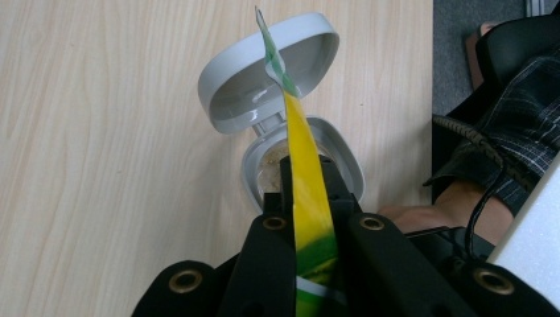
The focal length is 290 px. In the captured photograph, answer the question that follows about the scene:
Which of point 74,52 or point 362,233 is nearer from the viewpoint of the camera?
point 362,233

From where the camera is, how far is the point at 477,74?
1025mm

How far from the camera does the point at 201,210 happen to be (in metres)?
0.274

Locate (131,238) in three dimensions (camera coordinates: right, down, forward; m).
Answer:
(-0.137, 0.073, 0.263)

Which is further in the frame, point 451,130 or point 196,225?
point 451,130

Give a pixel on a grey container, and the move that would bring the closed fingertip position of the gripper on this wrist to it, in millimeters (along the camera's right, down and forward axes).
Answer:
[255,173], offset (-26, 2, 77)

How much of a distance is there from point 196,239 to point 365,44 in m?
0.276

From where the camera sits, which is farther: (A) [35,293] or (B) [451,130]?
(B) [451,130]

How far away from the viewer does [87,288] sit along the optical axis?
0.826 ft

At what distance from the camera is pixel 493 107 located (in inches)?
11.53

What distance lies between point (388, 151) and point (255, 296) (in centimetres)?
28.5

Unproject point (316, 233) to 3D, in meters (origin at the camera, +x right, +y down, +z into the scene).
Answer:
(0.009, 0.019, 0.074)

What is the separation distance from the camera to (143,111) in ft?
0.928

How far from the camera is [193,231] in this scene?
27.0 cm

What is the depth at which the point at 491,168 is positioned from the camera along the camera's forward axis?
257mm

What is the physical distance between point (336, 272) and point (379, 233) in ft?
0.049

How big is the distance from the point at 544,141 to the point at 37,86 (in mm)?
471

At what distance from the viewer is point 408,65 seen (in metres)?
0.327
